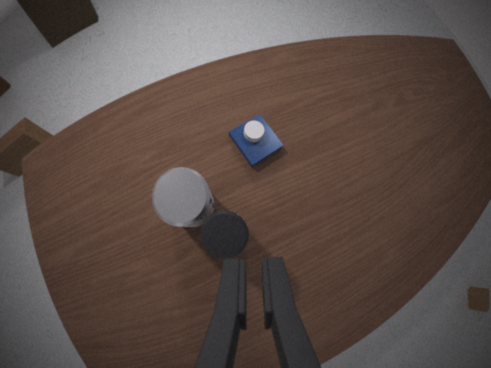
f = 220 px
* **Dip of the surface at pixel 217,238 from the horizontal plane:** 0°
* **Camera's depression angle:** 78°
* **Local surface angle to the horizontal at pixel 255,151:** 0°
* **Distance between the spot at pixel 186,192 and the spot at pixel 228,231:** 7 cm
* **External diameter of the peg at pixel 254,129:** 3 cm
